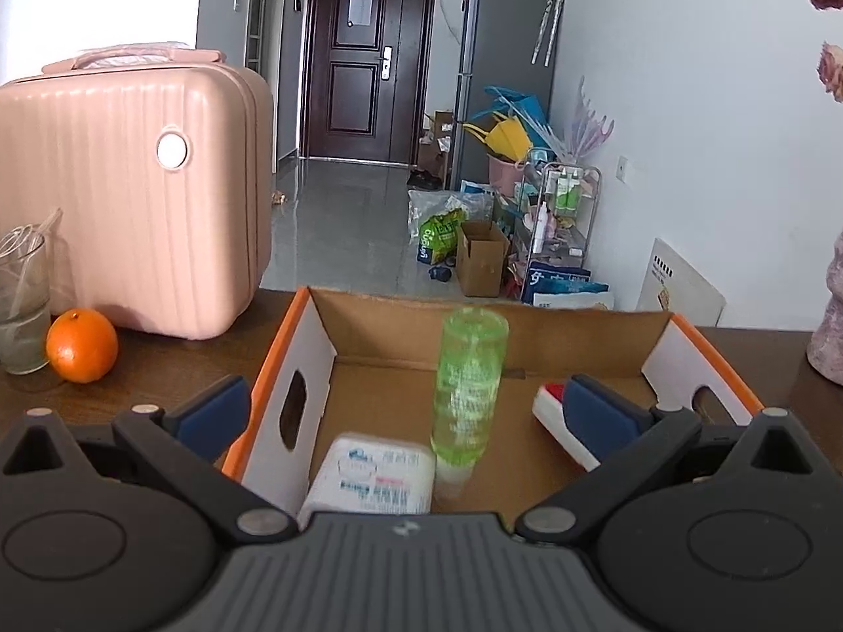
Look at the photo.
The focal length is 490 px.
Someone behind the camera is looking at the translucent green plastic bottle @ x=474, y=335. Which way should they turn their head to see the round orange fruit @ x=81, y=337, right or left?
left
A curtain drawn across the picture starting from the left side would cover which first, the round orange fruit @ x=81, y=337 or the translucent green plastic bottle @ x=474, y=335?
the round orange fruit
